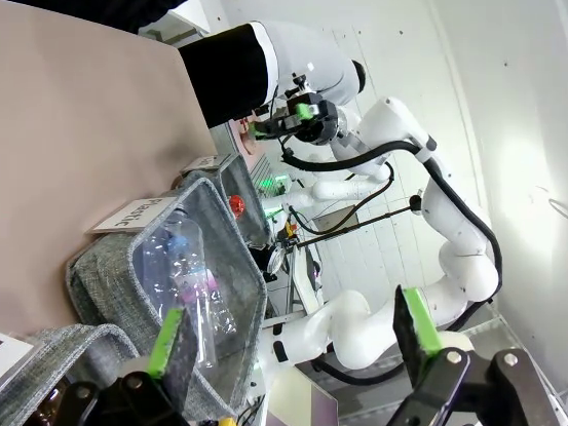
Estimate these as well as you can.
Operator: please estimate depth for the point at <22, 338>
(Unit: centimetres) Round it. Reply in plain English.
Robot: The point at <22, 338> sits 23 centimetres from the camera.
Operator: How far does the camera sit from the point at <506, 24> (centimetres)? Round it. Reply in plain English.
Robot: The camera is separated from the point at <506, 24> by 206 centimetres.
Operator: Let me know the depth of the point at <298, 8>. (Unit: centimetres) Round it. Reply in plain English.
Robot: From where the picture was taken, the point at <298, 8> is about 292 centimetres away.
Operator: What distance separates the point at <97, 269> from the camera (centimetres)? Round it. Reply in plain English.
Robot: Looking through the camera, the point at <97, 269> is about 30 centimetres away.
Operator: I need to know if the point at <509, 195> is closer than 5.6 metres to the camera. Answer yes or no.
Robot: Yes.
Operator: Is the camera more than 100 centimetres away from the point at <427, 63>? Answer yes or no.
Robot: Yes.
